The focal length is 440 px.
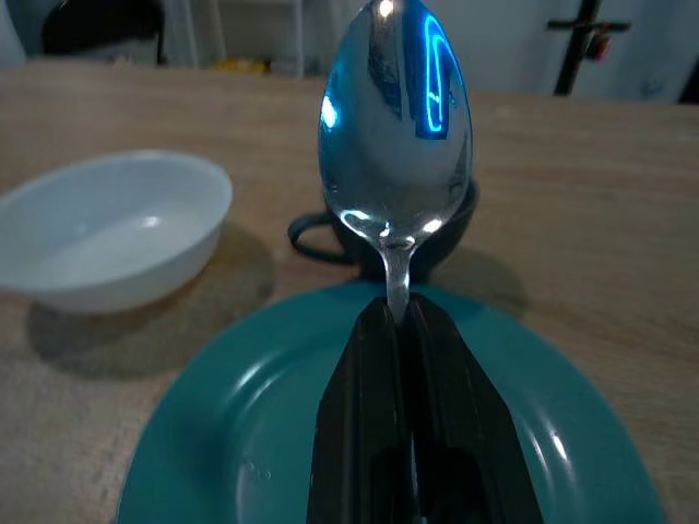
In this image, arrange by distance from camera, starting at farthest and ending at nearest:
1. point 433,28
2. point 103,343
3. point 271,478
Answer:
point 103,343 > point 271,478 > point 433,28

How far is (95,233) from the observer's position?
314 mm

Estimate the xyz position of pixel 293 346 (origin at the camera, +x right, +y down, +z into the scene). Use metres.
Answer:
(-0.029, 0.046, 0.231)

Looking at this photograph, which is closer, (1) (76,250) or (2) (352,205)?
(2) (352,205)

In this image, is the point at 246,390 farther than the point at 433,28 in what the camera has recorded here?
Yes

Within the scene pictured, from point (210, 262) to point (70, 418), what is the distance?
0.413ft

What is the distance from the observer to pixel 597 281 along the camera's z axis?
0.942 feet

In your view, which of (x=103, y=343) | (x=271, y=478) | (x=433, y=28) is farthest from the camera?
(x=103, y=343)

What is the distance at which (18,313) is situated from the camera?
26.3 cm

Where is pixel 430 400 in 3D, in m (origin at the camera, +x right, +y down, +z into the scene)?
(0.013, 0.022, 0.069)

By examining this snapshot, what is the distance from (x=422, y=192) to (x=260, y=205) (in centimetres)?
25.9

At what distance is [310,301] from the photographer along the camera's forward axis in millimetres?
250

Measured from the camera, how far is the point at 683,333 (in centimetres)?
24.7

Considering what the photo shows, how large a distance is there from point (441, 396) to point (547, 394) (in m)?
0.158

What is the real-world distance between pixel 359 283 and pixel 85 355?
0.504 feet

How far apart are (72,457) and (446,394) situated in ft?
0.619

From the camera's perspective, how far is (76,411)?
207 millimetres

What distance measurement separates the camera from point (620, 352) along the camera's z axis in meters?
0.236

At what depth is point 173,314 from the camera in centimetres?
26.2

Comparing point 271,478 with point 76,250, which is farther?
point 76,250

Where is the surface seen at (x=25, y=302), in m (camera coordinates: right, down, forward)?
(-0.198, 0.028, 0.271)

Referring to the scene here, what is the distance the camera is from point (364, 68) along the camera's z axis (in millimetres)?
119

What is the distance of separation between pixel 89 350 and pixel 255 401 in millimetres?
101
